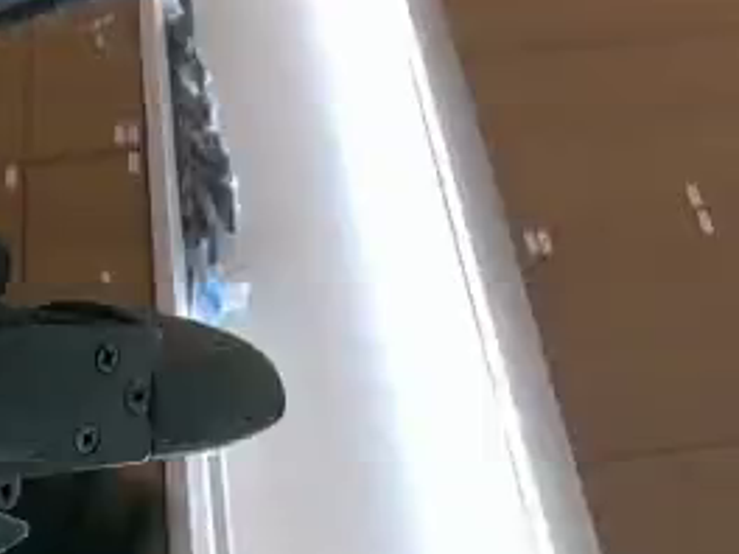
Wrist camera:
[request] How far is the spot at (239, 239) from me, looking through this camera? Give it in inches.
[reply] It's roughly 94.2 inches from the lens.
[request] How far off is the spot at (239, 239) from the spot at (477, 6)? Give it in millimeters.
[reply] They're about 715 millimeters apart.
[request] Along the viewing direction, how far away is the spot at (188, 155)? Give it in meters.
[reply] The depth is 2.469 meters.
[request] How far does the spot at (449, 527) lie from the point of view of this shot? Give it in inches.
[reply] That's 80.9 inches.
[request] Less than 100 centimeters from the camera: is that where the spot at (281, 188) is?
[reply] no
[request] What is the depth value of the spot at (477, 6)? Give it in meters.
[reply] About 2.353 meters from the camera.
